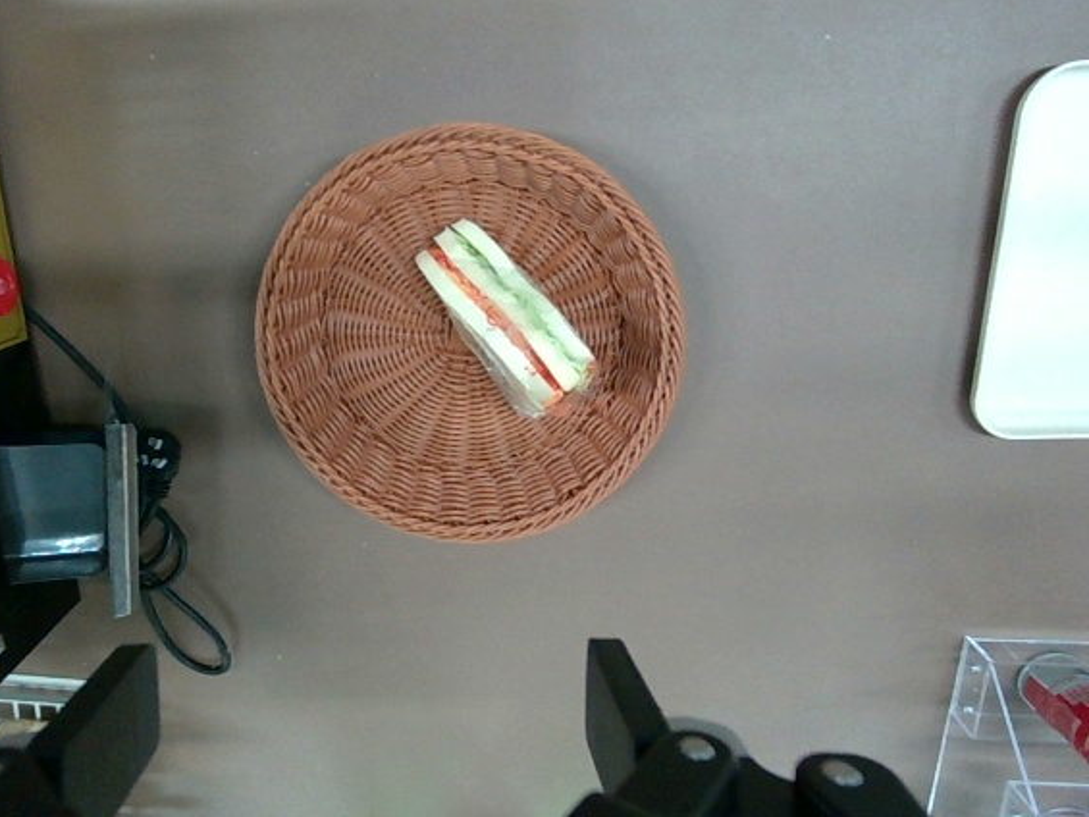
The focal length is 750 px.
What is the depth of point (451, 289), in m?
0.484
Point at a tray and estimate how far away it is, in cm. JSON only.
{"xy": [1035, 259], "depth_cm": 52.3}
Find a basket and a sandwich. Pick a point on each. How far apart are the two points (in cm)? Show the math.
Basket: at (340, 413), depth ≈ 56.3 cm
Sandwich: at (507, 318), depth ≈ 46.0 cm
Gap across the image ≈ 13.8 cm
Depth gap = 56.3 − 46.0 = 10.3 cm
Total distance = √(gap across the image² + depth gap²) = √(13.8² + 10.3²) = 17.2 cm
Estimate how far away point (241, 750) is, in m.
0.673
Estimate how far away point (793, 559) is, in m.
0.599
